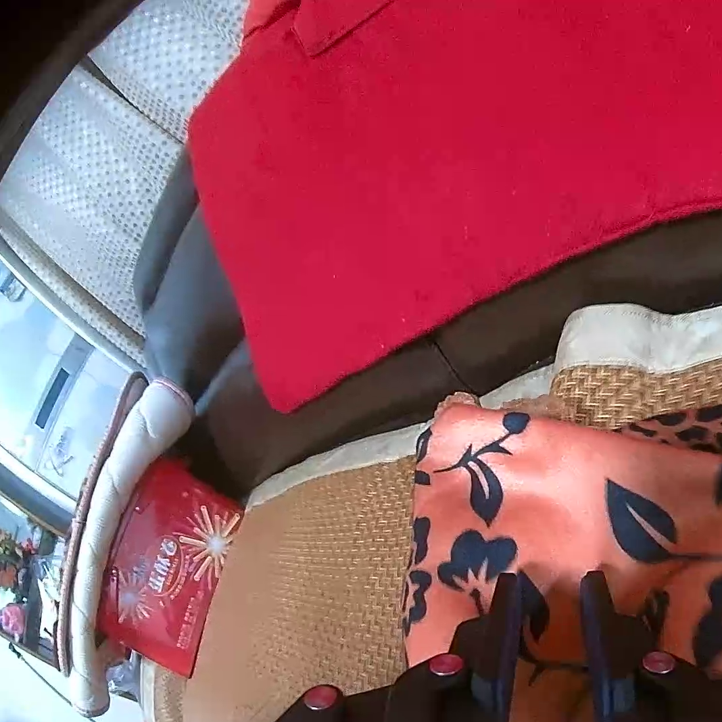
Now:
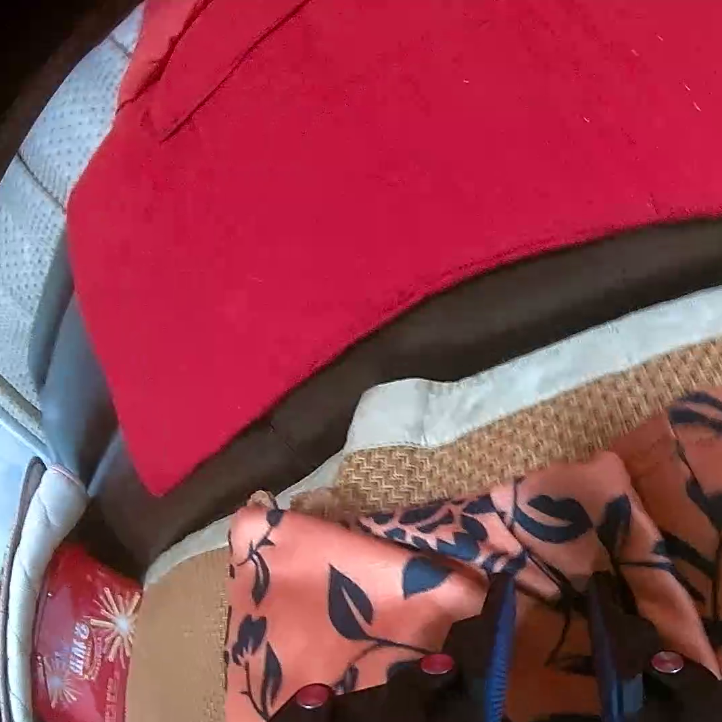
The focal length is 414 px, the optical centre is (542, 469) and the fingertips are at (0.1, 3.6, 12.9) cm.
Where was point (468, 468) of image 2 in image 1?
[710, 394]
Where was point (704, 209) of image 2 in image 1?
out of view
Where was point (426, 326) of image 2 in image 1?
[638, 258]
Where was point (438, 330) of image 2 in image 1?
[651, 264]
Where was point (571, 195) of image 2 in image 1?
out of view
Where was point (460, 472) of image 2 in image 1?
[700, 398]
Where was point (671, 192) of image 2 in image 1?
out of view
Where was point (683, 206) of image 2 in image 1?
out of view
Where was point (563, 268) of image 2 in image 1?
out of view
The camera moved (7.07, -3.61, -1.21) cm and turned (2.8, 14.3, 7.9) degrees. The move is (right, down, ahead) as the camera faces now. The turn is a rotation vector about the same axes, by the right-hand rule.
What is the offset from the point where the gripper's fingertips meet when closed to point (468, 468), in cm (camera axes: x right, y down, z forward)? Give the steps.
Match in image 1: (710, 394)
Lens distortion: too large to triangulate
Depth ≈ 21.6 cm
Right of the camera = (x - centre x) · depth / focal length = (468 - 542) · 21.6 / 414 = -3.9 cm
Down from the camera = (y - centre y) · depth / focal length = (468 - 469) · 21.6 / 414 = -0.1 cm
From the fingertips = (right, down, depth) - fingertips = (-3.9, -0.1, 21.6) - (0.1, 3.6, 12.9) = (-4.0, -3.7, 8.7) cm
Between the fingers? no
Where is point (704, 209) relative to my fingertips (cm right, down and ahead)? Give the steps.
Match in image 1: out of view, so can't triangulate
Depth ≈ 22.7 cm
Right of the camera ≈ 11.2 cm
Down from the camera ≈ -17.8 cm
From the fingertips = (right, down, depth) - fingertips = (11.2, -17.8, 22.7) - (0.1, 3.6, 12.9) = (11.1, -21.4, 9.8) cm
Between the fingers? no
